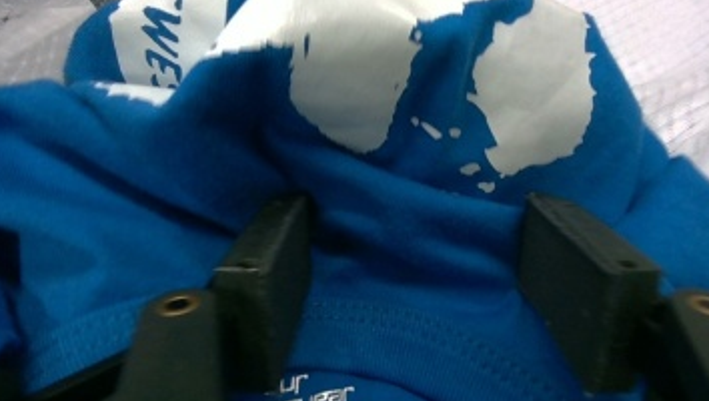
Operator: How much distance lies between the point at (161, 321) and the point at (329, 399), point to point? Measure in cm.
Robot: 3.8 cm.
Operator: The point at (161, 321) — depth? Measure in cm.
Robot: 6.5 cm.
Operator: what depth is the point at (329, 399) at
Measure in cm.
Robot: 8.6 cm.
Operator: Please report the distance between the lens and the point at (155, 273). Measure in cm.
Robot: 9.3 cm.
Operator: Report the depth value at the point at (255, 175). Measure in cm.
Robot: 9.7 cm.
